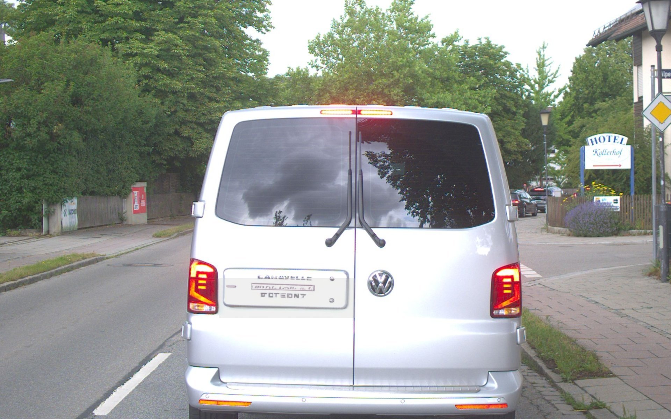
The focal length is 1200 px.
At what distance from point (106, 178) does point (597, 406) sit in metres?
31.9

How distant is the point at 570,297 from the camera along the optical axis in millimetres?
15545

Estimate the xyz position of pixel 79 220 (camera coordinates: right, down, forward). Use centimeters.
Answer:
(-758, 44, 3578)

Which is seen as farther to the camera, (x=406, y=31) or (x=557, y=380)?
(x=406, y=31)

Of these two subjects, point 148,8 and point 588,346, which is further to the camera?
point 148,8

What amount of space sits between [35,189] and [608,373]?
26.7 metres

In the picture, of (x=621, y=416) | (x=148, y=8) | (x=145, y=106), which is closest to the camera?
(x=621, y=416)

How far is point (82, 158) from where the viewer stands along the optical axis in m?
34.3

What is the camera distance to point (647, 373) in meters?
9.62

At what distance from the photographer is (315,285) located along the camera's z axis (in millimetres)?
6055

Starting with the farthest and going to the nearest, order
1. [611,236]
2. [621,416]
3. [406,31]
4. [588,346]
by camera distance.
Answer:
[406,31]
[611,236]
[588,346]
[621,416]

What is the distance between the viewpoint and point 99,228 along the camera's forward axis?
3808 centimetres

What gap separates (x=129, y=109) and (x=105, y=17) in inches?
352

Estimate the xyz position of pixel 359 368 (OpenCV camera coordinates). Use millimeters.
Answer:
(135, 821, 6049)

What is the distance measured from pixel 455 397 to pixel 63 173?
2931cm

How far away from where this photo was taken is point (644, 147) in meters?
42.2

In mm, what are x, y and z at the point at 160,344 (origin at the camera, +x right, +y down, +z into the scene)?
(-1669, 1330, 11545)

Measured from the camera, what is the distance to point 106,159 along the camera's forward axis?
3883cm

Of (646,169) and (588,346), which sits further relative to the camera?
(646,169)

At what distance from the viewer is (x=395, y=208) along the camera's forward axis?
6095 mm

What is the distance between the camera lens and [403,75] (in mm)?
78467

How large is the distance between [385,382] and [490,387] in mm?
538

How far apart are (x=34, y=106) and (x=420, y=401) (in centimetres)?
2834
